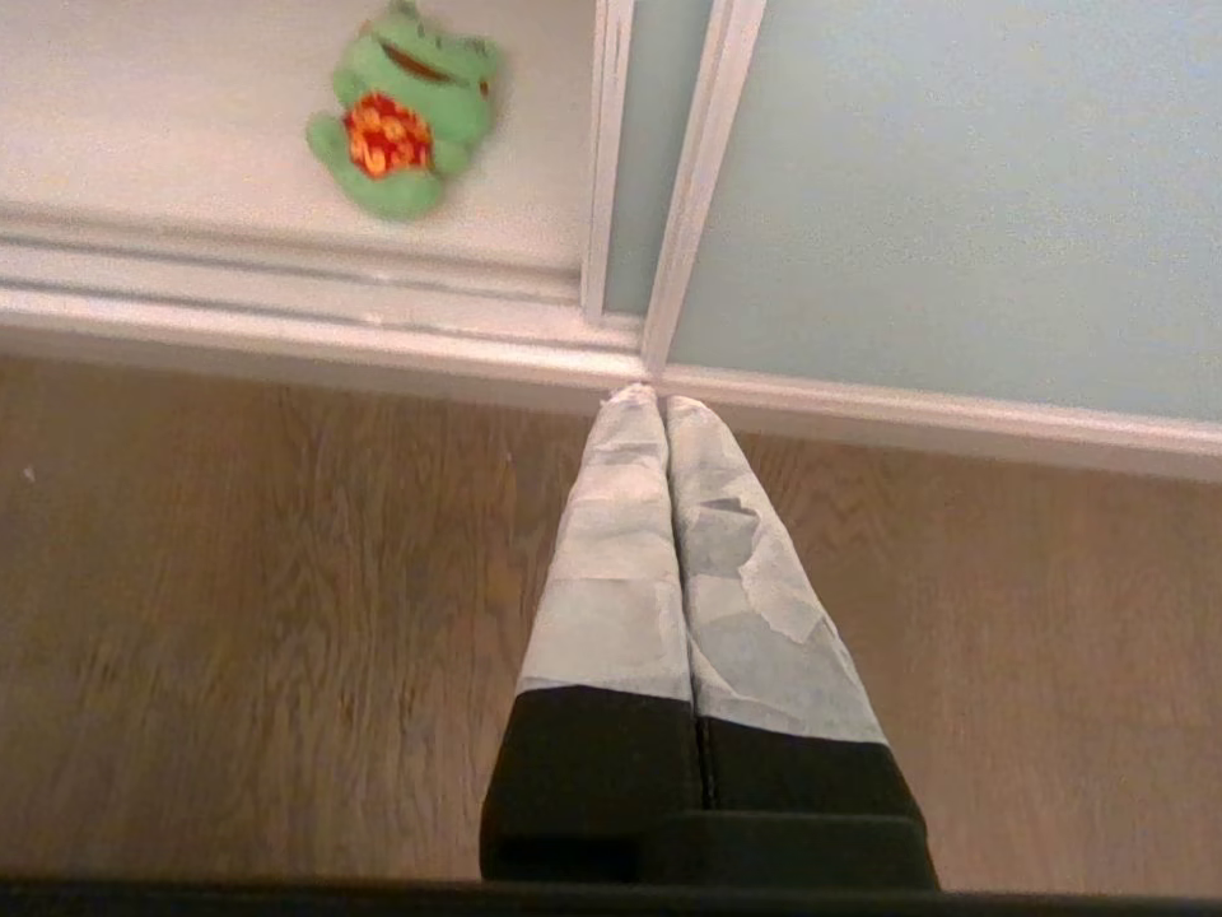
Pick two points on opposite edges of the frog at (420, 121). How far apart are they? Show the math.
Actual size ≈ 12.7 cm
Opposite edges: (331, 77), (475, 149)
Size in the image = √((475 - 331)² + (149 - 77)²) = 161 px
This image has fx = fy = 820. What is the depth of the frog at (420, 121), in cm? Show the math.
Depth = focal length · actual size / size in the image = 820 · 12.7 / 161 = 64.7 cm
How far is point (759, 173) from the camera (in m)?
0.442
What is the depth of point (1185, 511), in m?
0.729
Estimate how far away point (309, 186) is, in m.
0.704
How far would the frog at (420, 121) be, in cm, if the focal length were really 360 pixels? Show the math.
Depth = focal length · actual size / size in the image = 360 · 12.7 / 161 = 28.4 cm
